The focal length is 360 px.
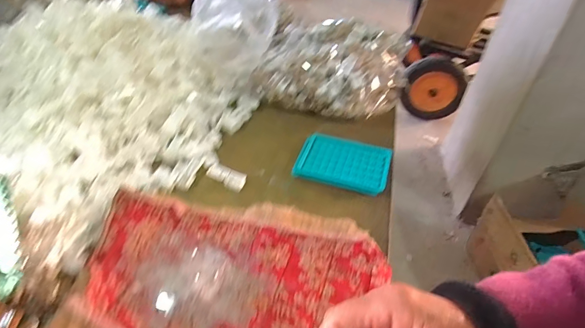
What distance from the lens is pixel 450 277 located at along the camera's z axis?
3.952ft

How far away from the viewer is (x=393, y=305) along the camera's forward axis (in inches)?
9.66

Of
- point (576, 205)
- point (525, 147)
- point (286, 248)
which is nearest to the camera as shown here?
point (286, 248)

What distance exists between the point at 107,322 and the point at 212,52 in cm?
41.9

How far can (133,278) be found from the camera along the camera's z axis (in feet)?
1.337

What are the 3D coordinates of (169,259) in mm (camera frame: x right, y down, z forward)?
(-141, 110, 425)

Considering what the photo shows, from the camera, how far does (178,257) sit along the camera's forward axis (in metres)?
0.428

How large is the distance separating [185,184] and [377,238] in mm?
278

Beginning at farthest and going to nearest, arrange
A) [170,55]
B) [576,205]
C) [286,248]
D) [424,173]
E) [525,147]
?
[424,173], [525,147], [576,205], [170,55], [286,248]

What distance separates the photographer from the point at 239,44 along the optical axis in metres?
0.567

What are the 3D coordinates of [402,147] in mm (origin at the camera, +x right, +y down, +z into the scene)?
(516, -80, 1692)

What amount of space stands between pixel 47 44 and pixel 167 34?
0.195m

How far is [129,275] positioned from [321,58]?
441 mm

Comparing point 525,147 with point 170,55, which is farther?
point 525,147

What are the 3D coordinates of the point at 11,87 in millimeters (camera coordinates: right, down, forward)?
(-446, -121, 591)

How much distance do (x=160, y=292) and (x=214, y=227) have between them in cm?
9.7

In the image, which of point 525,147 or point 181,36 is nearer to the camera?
point 181,36

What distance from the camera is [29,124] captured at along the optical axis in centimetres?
53.4

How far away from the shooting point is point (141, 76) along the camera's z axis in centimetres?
59.1

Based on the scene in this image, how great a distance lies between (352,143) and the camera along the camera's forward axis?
0.577 meters

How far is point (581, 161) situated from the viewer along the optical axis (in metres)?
1.136

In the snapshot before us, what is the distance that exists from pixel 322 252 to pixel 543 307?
231 millimetres
